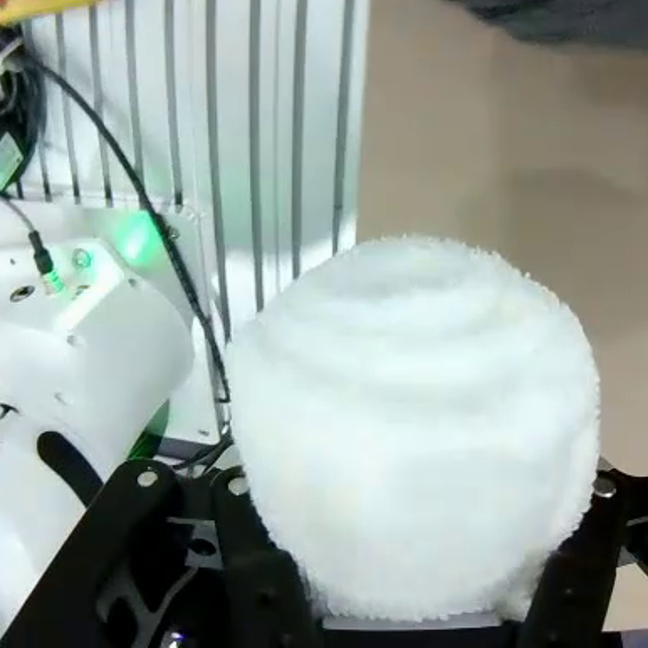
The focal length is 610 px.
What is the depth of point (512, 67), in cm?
22.3
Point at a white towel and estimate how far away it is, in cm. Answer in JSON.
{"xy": [415, 388], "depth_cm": 8.6}
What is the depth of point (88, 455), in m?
0.338
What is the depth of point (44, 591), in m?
0.070
